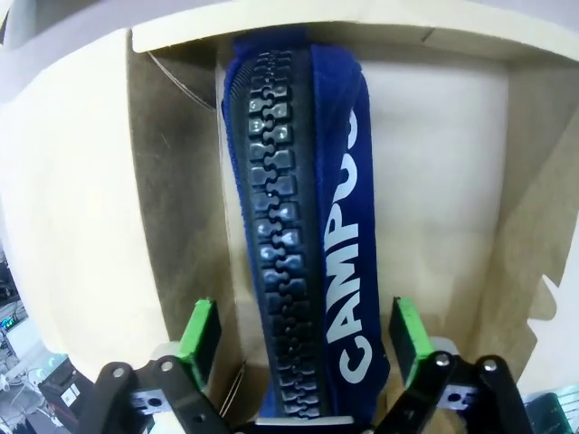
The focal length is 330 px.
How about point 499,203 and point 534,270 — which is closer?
point 534,270

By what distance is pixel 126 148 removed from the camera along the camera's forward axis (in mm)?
123

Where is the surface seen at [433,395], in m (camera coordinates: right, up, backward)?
(0.042, -0.051, -0.080)

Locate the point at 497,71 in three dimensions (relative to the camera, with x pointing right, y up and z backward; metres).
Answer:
(0.124, 0.091, -0.153)

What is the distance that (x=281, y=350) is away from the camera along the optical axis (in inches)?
4.68

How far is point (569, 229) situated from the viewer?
0.336 feet

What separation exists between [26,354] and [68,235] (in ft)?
6.59

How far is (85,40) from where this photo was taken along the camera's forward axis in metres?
0.19

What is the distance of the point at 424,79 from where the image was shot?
16.4 centimetres

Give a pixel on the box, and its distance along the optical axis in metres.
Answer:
[176, 181], 0.155 metres

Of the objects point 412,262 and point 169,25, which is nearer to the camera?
point 169,25

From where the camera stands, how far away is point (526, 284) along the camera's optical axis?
0.447 ft

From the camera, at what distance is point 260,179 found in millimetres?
104

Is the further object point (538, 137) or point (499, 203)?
point (499, 203)

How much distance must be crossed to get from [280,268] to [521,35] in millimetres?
122

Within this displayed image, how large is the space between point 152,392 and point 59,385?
1.93 m

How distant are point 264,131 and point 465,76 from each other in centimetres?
13.8

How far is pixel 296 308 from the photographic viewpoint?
4.48 inches
